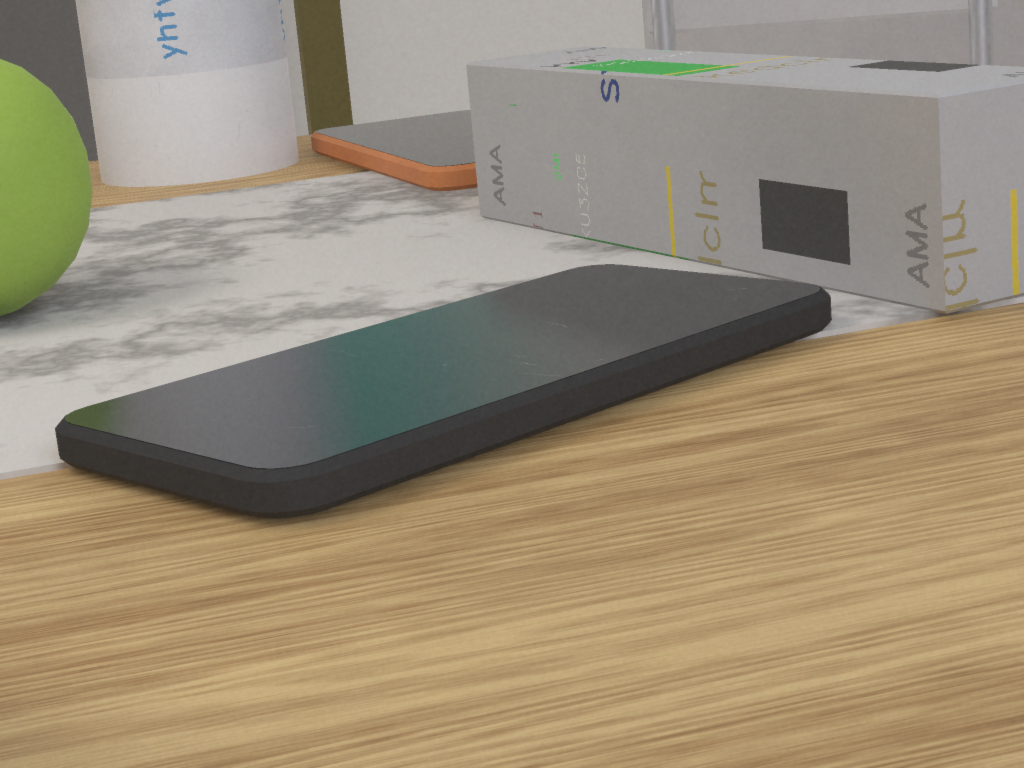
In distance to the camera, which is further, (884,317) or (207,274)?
(207,274)

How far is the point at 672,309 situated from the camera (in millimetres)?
392

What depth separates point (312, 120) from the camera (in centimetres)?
351.0

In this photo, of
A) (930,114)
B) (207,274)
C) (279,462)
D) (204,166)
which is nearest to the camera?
(279,462)

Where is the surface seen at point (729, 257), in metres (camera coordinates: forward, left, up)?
(0.465, -0.052, 0.030)

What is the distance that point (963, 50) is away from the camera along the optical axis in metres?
4.921

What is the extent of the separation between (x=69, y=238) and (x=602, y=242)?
13.9cm

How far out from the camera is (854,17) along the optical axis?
2338 mm

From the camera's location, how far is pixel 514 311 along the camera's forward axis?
0.404 meters

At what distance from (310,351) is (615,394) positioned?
67mm

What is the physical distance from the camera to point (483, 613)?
26.3 cm

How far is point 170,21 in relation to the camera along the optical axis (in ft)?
2.287

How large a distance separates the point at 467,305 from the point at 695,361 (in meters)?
0.065

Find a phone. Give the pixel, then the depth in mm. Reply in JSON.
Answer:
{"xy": [432, 386], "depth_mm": 349}

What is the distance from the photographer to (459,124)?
737 millimetres

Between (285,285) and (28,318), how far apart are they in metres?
0.065

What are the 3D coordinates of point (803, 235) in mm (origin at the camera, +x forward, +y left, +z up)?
(438, -66, 34)

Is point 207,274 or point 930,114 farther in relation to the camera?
point 207,274
